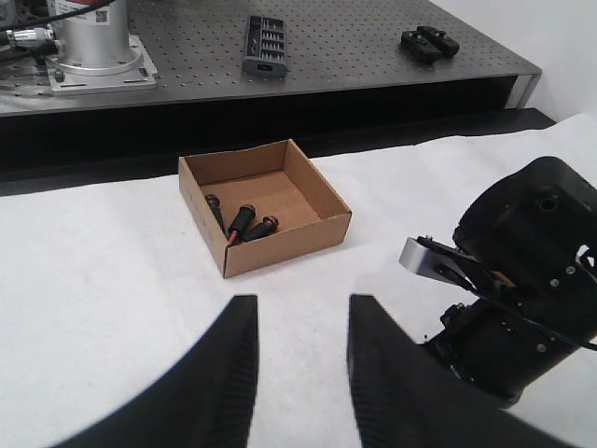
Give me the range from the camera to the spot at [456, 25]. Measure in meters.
The photo places the spot at [456, 25] at a depth of 1.010m.

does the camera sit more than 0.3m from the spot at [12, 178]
yep

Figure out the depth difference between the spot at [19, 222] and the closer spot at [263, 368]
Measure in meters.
From the viewpoint, the spot at [19, 222] is farther than the spot at [263, 368] by approximately 0.074m.

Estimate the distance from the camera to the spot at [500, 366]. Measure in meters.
The spot at [500, 366] has a depth from the camera of 0.311m.

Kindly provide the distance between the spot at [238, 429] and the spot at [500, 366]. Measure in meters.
Measured in 3D, the distance from the spot at [238, 429] to the spot at [500, 366] is 0.273m.

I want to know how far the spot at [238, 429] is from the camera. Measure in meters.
Along the camera's viewing axis, the spot at [238, 429] is 0.090m out.

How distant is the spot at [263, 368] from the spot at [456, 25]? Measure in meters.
The actual distance between the spot at [456, 25] and the spot at [263, 368] is close to 0.888m.

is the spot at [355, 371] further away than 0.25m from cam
nope

